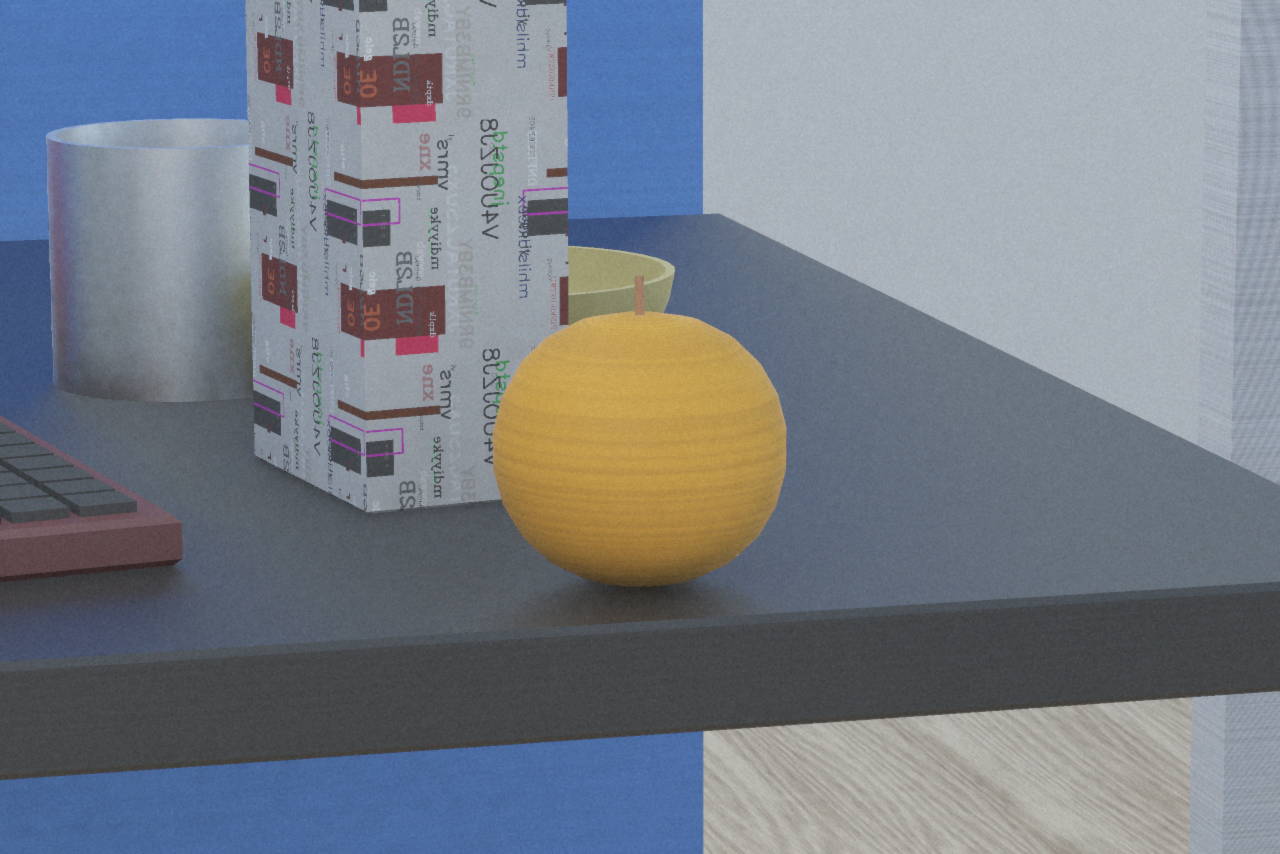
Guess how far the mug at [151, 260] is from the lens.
1.38 m.
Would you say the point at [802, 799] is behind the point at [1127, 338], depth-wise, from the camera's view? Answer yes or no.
No.
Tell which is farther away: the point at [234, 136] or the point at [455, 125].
The point at [234, 136].
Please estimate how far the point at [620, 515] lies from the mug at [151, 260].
0.34 m.
